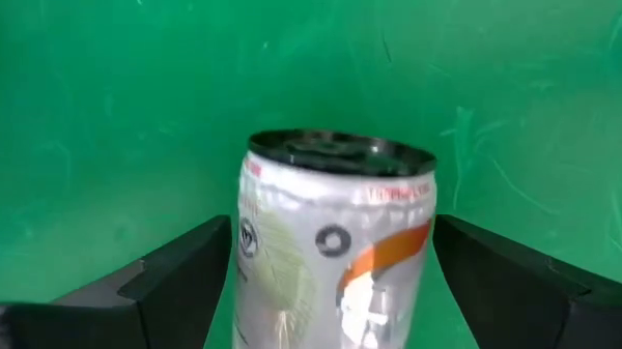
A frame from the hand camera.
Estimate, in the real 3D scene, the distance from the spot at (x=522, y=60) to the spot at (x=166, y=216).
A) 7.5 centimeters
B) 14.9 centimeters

B) 14.9 centimeters

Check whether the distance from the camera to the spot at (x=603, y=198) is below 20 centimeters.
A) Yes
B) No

A) Yes

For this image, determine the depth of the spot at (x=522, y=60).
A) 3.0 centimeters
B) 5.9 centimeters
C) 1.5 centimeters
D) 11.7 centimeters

D) 11.7 centimeters

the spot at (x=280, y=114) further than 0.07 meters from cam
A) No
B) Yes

B) Yes

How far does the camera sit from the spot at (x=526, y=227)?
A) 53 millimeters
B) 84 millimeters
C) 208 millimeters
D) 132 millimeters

D) 132 millimeters

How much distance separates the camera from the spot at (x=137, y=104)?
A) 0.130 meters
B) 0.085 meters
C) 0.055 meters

A) 0.130 meters

